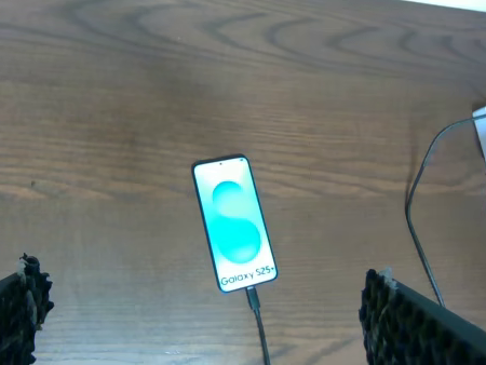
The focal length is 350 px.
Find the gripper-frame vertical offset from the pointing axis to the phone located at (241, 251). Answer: Down by 19.8 cm
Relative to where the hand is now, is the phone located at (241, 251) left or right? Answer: Right
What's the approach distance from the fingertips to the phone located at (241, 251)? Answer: Roughly 26.3 cm
